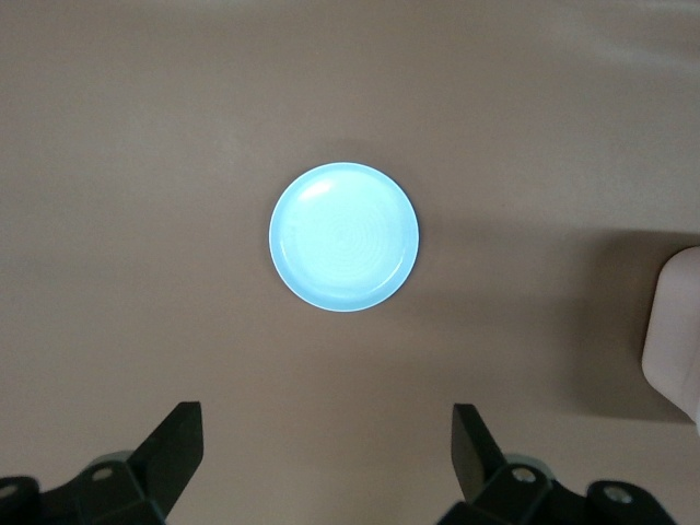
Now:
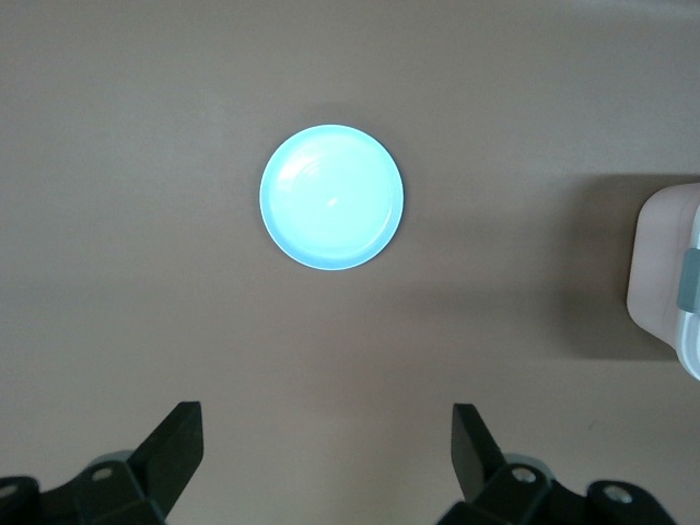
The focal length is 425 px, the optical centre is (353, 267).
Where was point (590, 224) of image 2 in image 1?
[608, 279]
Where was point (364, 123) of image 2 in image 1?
[382, 161]
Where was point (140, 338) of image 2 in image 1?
[135, 367]
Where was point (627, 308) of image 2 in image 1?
[641, 367]
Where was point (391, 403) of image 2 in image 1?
[391, 449]
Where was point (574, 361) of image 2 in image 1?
[584, 418]
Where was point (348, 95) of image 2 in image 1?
[367, 132]
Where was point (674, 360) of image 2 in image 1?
[689, 425]
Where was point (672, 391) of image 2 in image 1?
[684, 455]
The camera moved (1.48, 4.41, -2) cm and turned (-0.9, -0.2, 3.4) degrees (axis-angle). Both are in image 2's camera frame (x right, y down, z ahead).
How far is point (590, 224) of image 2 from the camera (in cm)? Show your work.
In image 1: (608, 279)
Lens distortion: small
With the camera's turn undone = (608, 279) rotated by (0.9, 0.2, -3.4) degrees = (610, 257)
Parallax in y = 257 - 224 = 33 px
Pixels from centre = 257 - 267 = -10 px
Depth = (focal length × move down - pixels from centre × move ahead) / parallax = (425 × 4.41 - (-10) × (-2)) / 33 = (1874.25 - 20) / 33 = 1854.25 / 33 = 56.2 cm
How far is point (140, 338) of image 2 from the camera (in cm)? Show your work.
In image 1: (135, 367)
Lens distortion: small
With the camera's turn undone = (135, 367) rotated by (0.9, 0.2, -3.4) degrees = (144, 372)
Parallax in y = 372 - 338 = 34 px
Pixels from centre = 372 - 267 = 105 px
Depth = (focal length × move down - pixels from centre × move ahead) / parallax = (425 × 4.41 - 105 × (-2)) / 34 = (1874.25 - (-210)) / 34 = 2084.25 / 34 = 61.3 cm
